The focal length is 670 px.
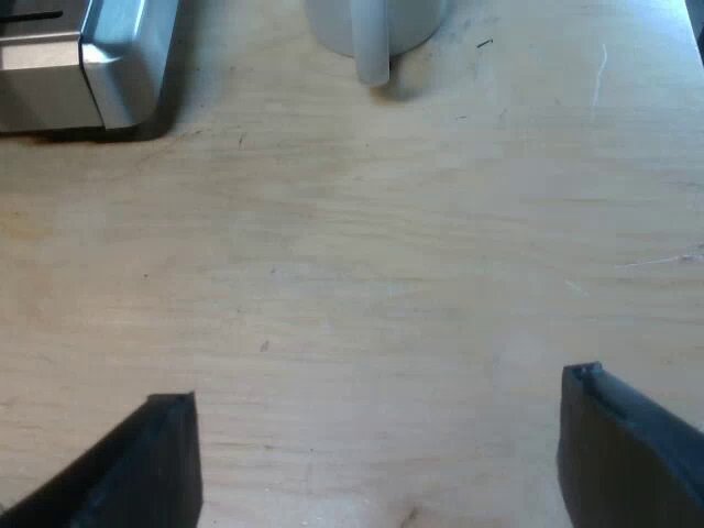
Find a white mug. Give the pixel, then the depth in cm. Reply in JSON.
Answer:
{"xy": [375, 28], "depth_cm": 30.7}

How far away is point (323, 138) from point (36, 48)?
14.1cm

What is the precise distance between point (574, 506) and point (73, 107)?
0.313 meters

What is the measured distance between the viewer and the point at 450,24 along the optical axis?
1.240ft

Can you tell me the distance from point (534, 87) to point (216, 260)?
18.5 cm

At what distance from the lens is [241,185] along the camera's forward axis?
1.113 ft

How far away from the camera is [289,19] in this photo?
0.393m

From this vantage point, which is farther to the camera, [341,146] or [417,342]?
[341,146]

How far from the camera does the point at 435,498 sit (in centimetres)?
25.7

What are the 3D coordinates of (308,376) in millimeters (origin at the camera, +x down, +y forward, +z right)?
(43, 287, -23)

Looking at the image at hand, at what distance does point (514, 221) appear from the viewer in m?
0.313

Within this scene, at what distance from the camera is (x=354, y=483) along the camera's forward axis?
263 mm

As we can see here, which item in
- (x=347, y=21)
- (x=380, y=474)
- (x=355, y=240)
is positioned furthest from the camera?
(x=347, y=21)

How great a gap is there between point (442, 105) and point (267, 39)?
11.2 cm

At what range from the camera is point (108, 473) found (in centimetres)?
8.1

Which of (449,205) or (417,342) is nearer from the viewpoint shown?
(417,342)

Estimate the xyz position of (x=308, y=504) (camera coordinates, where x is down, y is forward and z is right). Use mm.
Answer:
(88, 261, -21)

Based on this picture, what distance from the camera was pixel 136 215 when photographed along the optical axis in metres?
0.336
